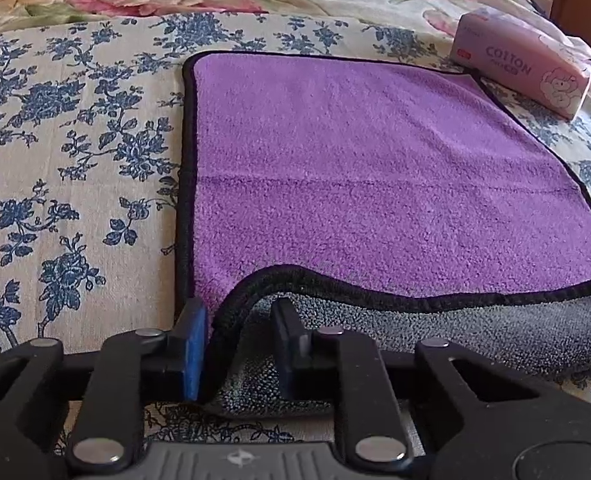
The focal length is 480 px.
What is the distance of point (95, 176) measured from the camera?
0.814ft

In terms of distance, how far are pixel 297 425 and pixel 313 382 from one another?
0.073 m

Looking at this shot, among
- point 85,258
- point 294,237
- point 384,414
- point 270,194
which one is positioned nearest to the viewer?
point 384,414

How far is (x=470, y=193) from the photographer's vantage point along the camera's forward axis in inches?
11.41

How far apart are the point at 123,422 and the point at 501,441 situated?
58 mm

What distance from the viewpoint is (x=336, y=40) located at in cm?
46.5

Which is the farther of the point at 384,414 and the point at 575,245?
the point at 575,245

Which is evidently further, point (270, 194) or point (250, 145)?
point (250, 145)

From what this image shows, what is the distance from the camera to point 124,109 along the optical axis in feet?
1.008

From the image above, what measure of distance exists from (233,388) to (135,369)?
7.0cm

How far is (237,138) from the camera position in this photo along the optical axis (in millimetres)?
291

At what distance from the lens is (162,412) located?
6.25 inches

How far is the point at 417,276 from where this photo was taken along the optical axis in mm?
230

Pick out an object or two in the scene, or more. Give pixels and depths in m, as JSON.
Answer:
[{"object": "pink tissue box", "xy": [525, 70], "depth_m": 0.433}, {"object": "purple towel", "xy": [373, 178], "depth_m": 0.281}]

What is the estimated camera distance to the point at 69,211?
0.735ft

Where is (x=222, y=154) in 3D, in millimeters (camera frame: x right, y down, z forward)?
(-43, -50, 276)

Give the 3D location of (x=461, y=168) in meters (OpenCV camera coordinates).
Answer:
(0.113, -0.046, 0.307)

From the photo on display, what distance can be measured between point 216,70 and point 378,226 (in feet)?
0.654
